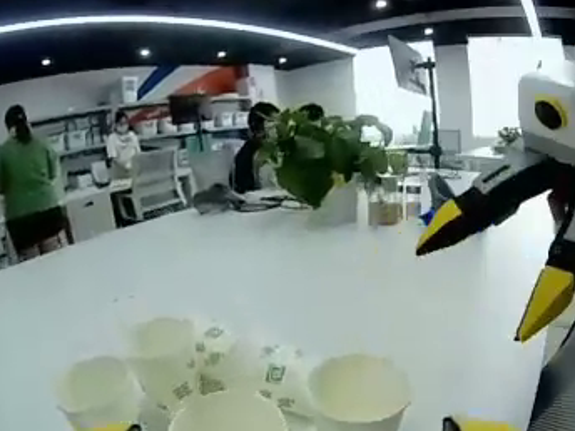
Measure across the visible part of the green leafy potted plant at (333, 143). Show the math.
True size ≈ 27.7 cm
Endpoints: (282, 186), (362, 120)
Size in pixels = sqrt((362 - 282)^2 + (186 - 120)^2) = 104 px
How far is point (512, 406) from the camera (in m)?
0.27
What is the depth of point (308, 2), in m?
3.90
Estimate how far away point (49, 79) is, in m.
3.80
